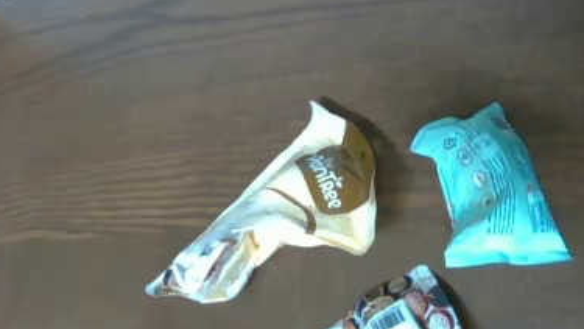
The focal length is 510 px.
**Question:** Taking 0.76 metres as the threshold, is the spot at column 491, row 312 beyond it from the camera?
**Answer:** no

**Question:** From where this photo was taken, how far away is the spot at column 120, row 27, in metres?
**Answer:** ~0.601 metres

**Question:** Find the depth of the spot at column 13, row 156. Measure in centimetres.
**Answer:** ~60.3 centimetres

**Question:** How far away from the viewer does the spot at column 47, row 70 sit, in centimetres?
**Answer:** ~62.9 centimetres

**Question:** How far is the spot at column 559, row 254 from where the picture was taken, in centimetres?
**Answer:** ~32.8 centimetres

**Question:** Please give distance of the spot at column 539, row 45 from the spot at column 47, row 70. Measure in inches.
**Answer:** ~21.4 inches

